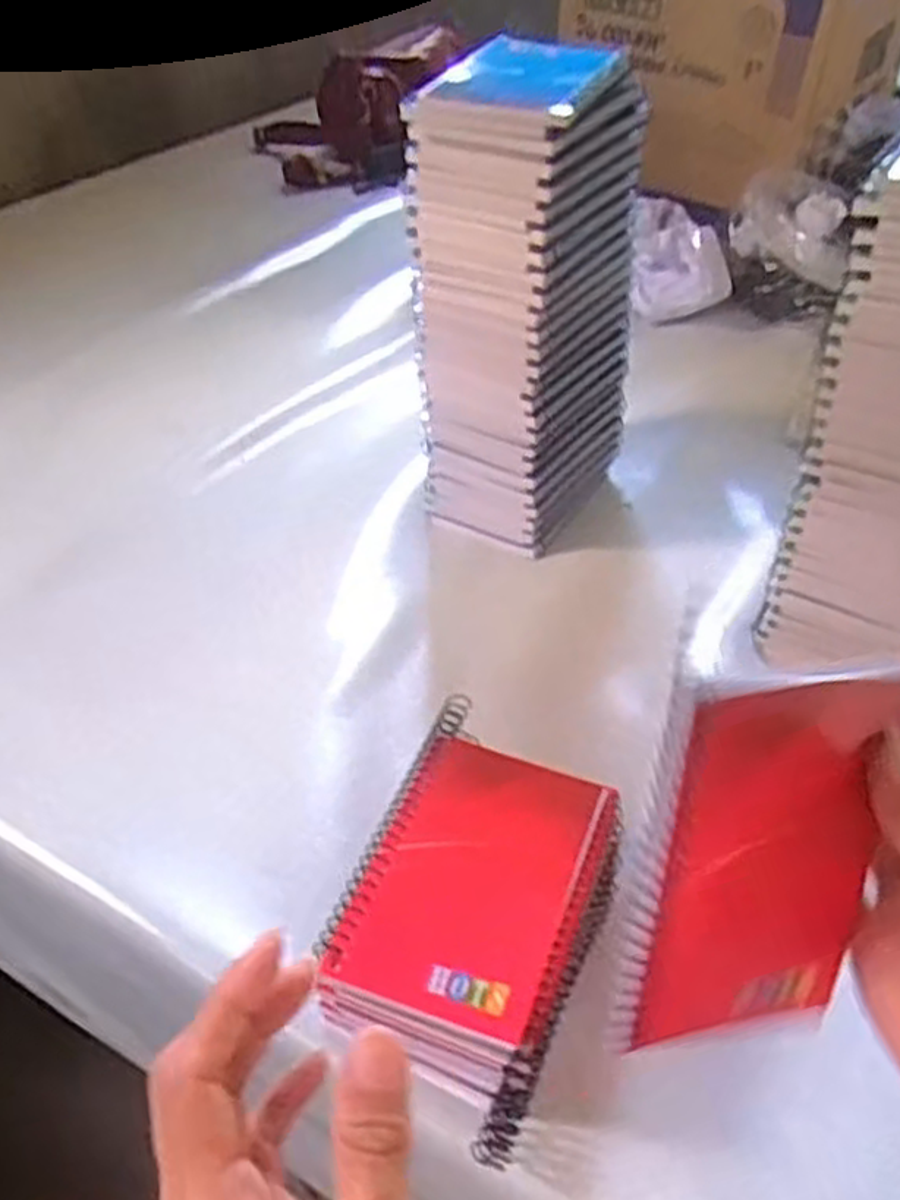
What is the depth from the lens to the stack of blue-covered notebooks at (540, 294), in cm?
61.6
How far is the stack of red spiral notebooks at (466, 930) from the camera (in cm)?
43.0
